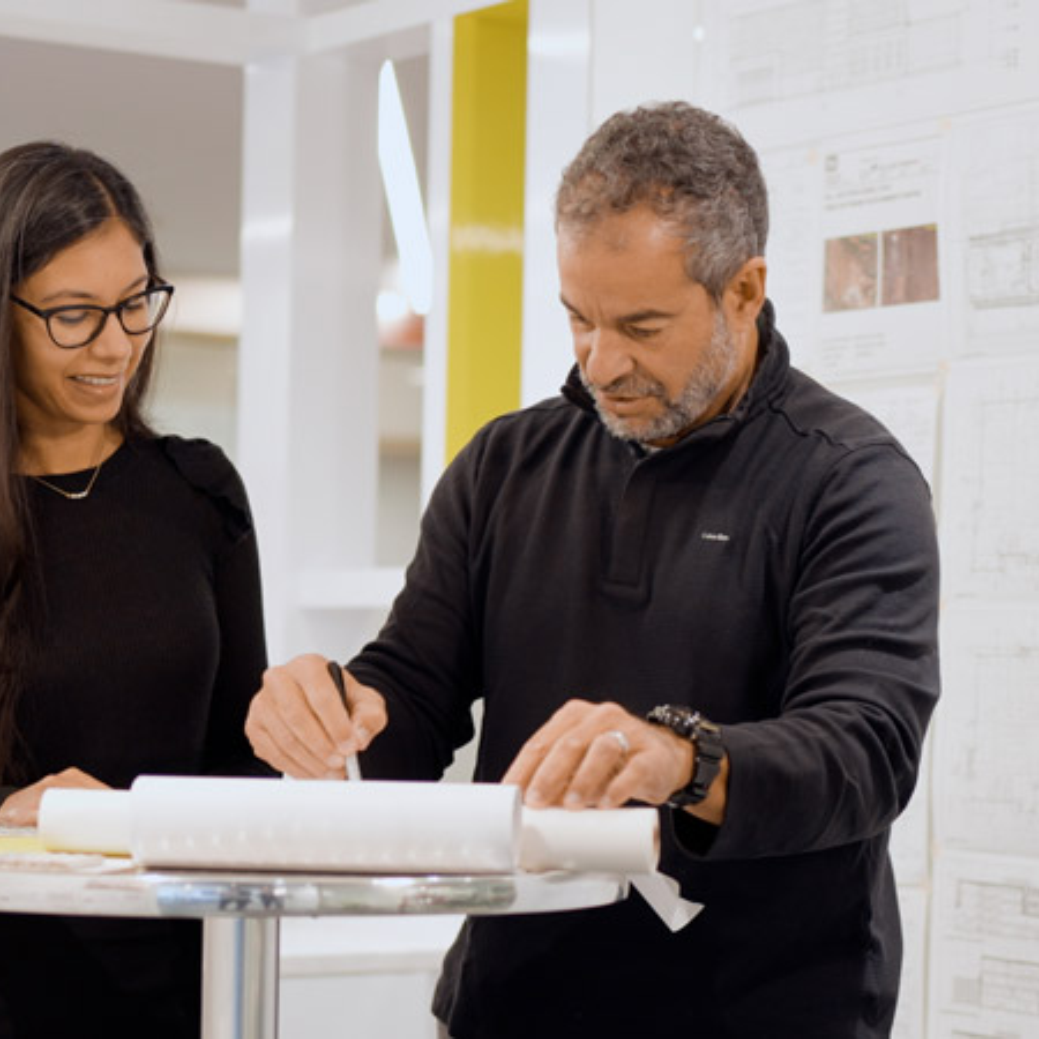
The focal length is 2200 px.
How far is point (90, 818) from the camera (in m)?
1.485
